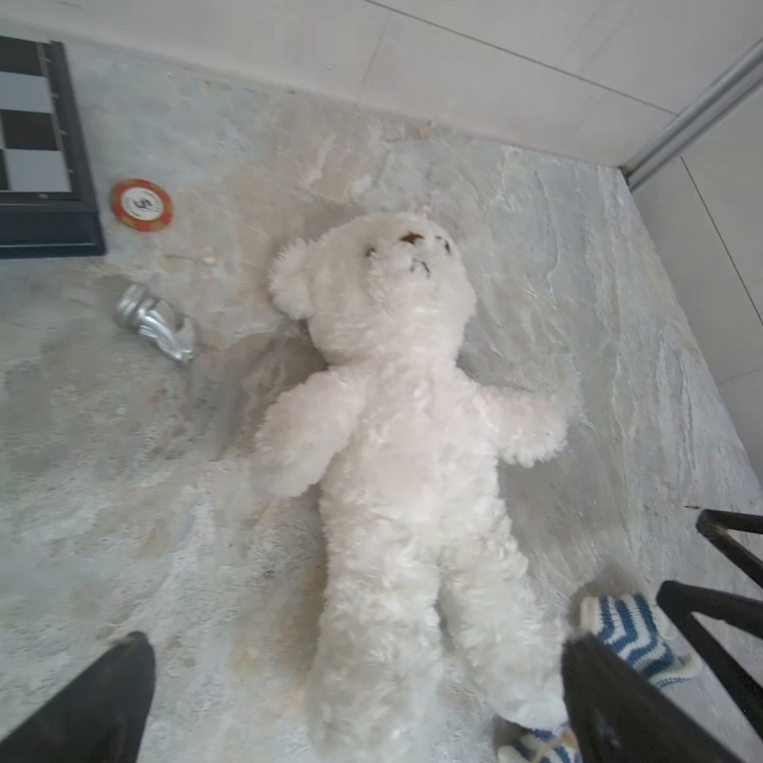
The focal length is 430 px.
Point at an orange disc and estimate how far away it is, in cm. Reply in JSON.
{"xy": [140, 200], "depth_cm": 30.6}
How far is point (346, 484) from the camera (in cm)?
24.3
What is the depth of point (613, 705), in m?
0.073
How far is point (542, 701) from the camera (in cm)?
22.7
